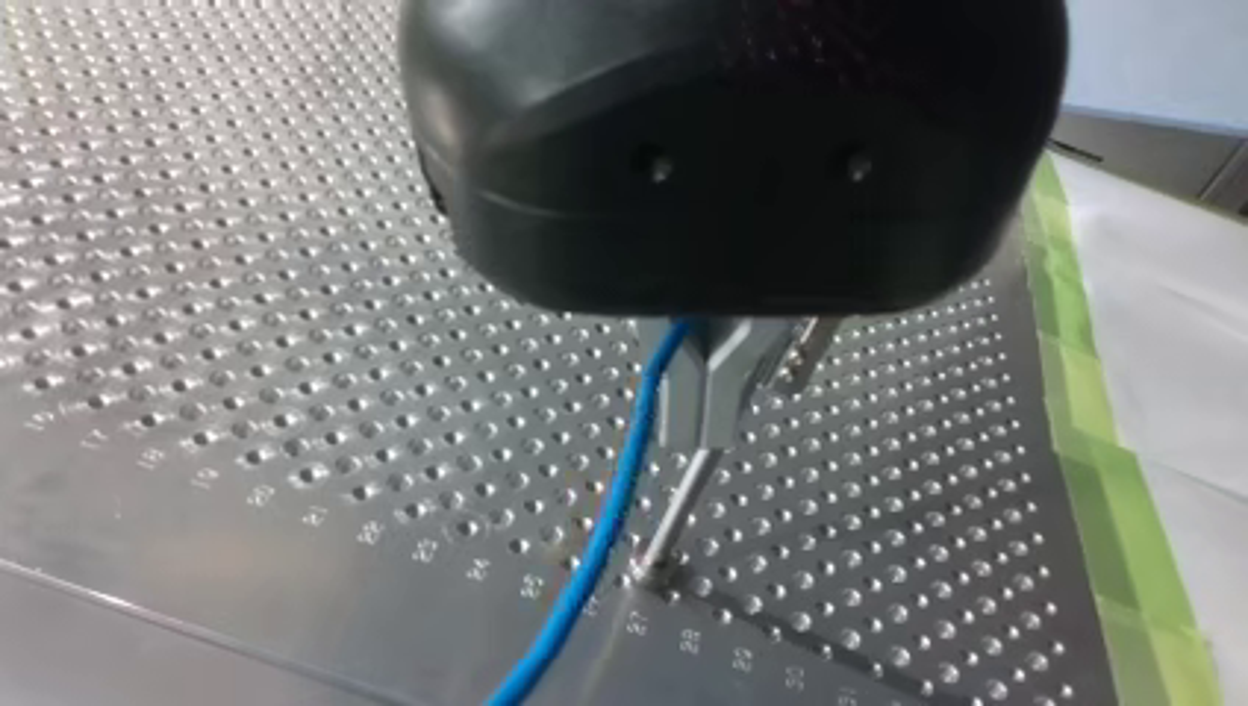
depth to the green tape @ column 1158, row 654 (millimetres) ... 380
